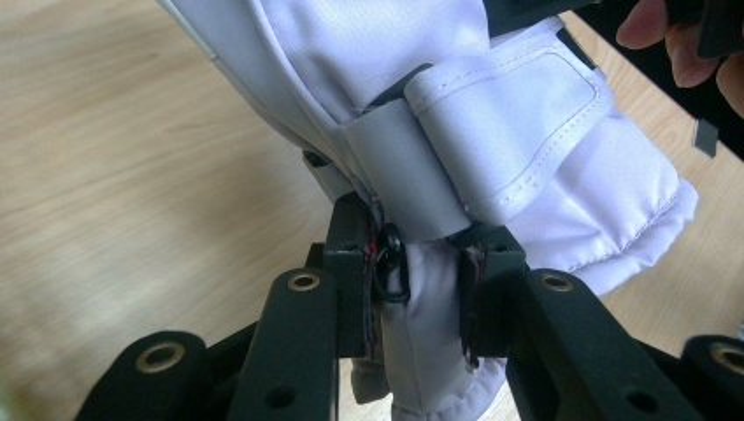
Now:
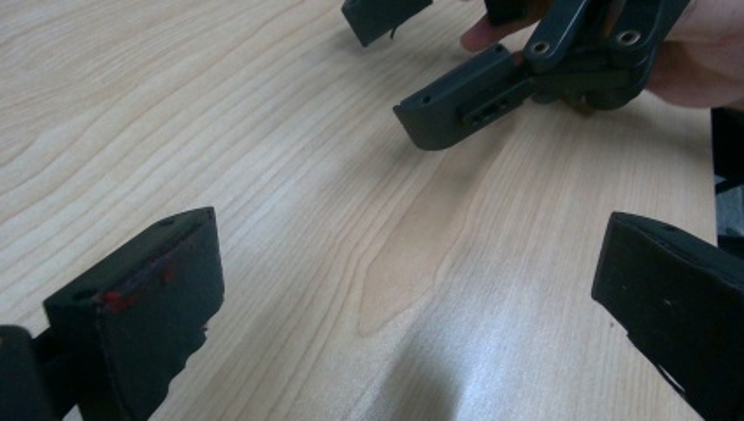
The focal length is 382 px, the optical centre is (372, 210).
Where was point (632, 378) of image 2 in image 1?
out of view
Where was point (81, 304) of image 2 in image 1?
on the gripper
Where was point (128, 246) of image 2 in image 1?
on the gripper
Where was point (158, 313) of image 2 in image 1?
on the gripper
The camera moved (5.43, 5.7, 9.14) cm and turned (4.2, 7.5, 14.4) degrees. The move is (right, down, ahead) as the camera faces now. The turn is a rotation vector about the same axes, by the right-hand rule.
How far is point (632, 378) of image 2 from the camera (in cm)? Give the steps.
In image 1: out of view, so can't triangulate
Depth by eye ≈ 13.7 cm
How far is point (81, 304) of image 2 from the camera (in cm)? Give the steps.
In image 1: it moves with the camera, so can't triangulate
Depth by eye ≈ 5.0 cm
